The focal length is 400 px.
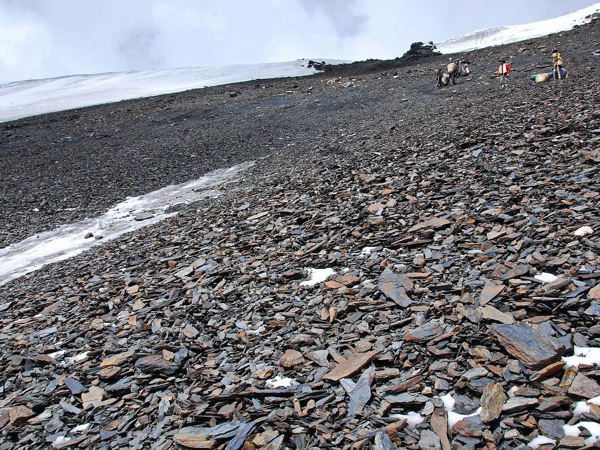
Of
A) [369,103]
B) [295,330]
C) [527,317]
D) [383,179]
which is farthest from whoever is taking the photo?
[369,103]

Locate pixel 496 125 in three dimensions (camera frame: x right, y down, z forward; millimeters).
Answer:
(5761, -2905, 11607)

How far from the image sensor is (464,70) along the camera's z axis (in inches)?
1001

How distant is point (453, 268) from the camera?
5.53 meters

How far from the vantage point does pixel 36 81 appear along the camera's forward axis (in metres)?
49.3

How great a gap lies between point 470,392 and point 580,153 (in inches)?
269

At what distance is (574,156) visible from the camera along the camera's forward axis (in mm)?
8007

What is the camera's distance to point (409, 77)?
30155 mm

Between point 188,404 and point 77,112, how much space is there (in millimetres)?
34032

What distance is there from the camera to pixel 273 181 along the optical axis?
1283cm

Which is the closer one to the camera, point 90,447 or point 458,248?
point 90,447

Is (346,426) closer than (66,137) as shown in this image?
Yes

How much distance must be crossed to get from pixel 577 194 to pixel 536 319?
356 centimetres

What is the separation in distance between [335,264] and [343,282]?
0.72m

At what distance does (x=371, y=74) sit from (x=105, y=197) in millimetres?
26470

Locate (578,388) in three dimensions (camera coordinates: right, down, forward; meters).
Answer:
(2.20, 1.29, 3.13)

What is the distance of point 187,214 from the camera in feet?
40.0

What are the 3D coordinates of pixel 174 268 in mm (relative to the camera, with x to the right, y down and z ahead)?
(-2590, 889, 8234)

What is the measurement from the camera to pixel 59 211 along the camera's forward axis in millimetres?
15703

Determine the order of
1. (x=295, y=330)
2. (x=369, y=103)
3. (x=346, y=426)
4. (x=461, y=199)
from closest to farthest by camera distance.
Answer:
1. (x=346, y=426)
2. (x=295, y=330)
3. (x=461, y=199)
4. (x=369, y=103)

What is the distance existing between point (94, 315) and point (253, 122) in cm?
1988

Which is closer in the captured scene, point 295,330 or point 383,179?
point 295,330

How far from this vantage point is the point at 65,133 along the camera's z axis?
2621cm
